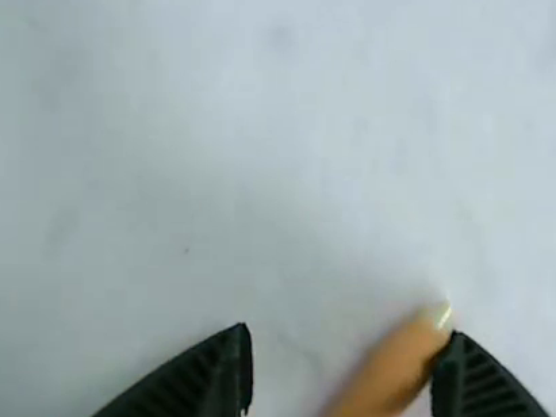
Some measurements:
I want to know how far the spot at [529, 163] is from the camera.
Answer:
Approximately 13.9 centimeters.
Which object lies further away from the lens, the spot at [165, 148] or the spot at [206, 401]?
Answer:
It's the spot at [165, 148].
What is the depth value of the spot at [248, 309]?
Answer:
Maybe 15.0 centimeters.
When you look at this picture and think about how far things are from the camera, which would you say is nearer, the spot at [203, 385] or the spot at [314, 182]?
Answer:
The closer one is the spot at [203, 385].
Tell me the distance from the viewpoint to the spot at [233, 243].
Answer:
Somewhere near 15.0 centimeters.
